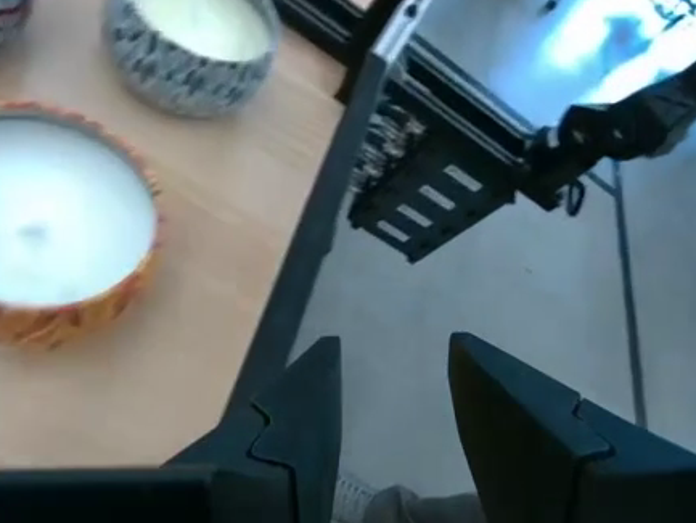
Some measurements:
From where the picture was taken, the point at <23, 211> is about 12.9 centimetres away.
In the comparison between the point at <182, 346> and the point at <139, 253>, the closer to the camera is the point at <139, 253>.
From the viewpoint of this photo, the point at <484, 237> is 198.6 centimetres away.
Seen from the camera, the point at <298, 53> lies at a depth of 49.8 centimetres.
Between the point at <180, 31> and the point at <640, 39>, the one that lies farther from the camera is the point at <640, 39>.
The point at <23, 211> and the point at <139, 253> sit about 2.9 centimetres from each other.
